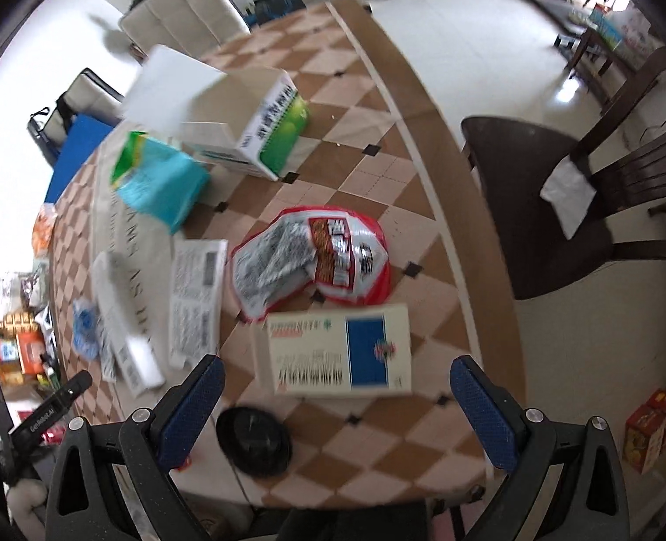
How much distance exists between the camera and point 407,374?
0.216 metres

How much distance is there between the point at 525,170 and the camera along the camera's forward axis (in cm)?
50.0

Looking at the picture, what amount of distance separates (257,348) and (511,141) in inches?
27.75

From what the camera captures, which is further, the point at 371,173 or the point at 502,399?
the point at 371,173

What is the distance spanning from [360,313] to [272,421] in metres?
0.148

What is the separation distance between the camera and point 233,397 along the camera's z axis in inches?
10.35

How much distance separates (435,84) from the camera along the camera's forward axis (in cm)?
97.8

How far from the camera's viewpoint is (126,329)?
0.309 metres

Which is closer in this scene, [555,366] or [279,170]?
[279,170]

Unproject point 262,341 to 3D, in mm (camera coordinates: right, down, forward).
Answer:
(-70, 71, 258)

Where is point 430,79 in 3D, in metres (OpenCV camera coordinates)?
(0.455, -0.912, 0.986)

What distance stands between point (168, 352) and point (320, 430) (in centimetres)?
21.4

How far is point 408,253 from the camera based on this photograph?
234 millimetres

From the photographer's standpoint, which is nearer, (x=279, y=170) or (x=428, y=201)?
(x=428, y=201)

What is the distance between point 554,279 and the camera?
0.487m

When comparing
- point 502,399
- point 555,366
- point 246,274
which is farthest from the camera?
point 555,366

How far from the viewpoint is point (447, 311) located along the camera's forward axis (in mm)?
221

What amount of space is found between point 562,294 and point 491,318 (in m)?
0.921

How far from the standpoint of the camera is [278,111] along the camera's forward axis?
229mm

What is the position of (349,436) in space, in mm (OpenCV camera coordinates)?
(16, 162, 230)

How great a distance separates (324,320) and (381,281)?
0.061 meters

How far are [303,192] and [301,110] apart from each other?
0.322 feet

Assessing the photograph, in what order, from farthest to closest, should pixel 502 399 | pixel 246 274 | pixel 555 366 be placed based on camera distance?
pixel 555 366 > pixel 246 274 > pixel 502 399
